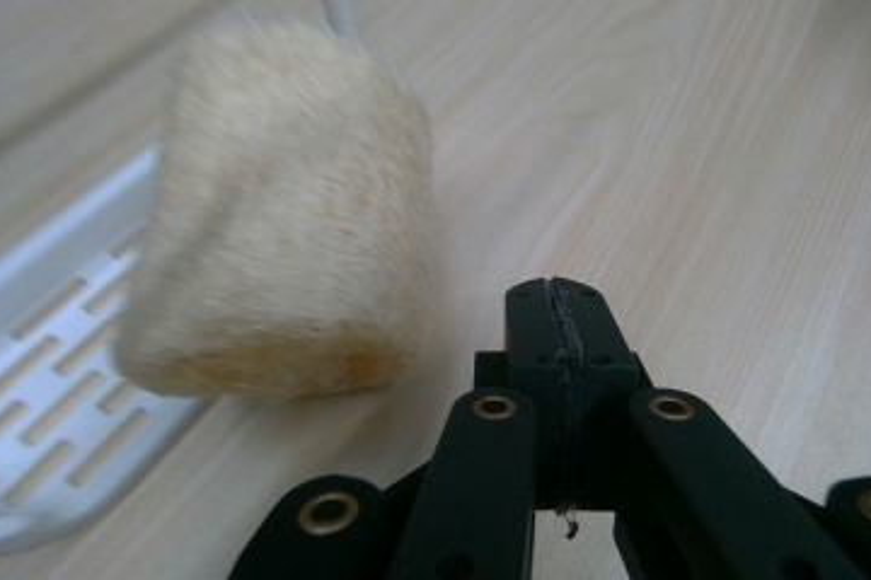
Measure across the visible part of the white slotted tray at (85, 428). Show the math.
Real size ≈ 9.0 cm
Edge pixels: (96, 184), (96, 513)
Size in pixels = 513 - 184 = 329 px
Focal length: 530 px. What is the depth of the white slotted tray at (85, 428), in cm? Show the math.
Depth = focal length · real size / size in pixels = 530 · 9.0 / 329 = 14.5 cm
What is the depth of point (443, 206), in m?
0.173
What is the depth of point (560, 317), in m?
0.093
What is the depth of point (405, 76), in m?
0.199
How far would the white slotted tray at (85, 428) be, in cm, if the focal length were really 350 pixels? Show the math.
Depth = focal length · real size / size in pixels = 350 · 9.0 / 329 = 9.6 cm
